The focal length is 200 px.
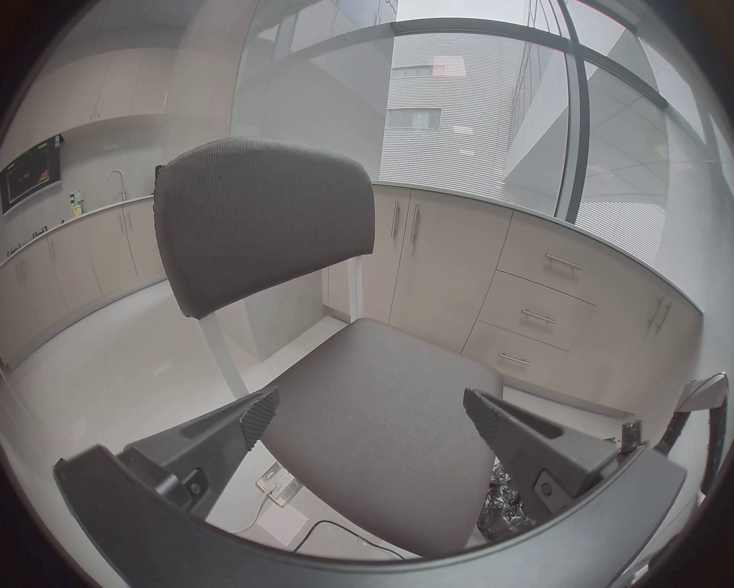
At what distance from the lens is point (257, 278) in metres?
0.226

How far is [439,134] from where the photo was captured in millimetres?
882

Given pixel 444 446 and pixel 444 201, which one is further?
pixel 444 201

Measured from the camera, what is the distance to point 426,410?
0.278m

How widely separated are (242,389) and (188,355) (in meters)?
0.879

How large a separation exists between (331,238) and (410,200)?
509mm

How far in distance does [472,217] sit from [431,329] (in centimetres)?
50.6

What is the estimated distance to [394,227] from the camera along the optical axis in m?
0.773

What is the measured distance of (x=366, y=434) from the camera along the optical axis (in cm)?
23.9

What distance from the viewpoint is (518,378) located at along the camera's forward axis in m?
0.739

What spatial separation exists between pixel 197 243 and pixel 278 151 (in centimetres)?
14.9

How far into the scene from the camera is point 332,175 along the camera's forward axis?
288mm

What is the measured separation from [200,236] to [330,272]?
0.867 meters

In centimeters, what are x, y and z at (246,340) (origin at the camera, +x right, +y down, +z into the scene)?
(-55.2, 20.9, 80.8)

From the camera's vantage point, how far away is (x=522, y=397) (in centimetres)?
76.2

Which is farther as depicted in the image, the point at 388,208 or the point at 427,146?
the point at 427,146

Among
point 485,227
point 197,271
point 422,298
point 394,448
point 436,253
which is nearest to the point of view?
point 197,271

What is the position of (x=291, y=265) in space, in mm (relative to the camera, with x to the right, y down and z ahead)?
(-106, -41, 268)

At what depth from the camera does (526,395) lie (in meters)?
0.767

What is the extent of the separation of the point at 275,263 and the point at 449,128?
3.926ft

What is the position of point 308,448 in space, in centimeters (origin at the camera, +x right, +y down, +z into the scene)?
(-7.5, 19.8, 20.9)

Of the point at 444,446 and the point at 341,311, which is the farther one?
the point at 341,311

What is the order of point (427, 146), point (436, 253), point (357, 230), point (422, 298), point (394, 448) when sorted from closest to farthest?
point (394, 448), point (357, 230), point (436, 253), point (422, 298), point (427, 146)
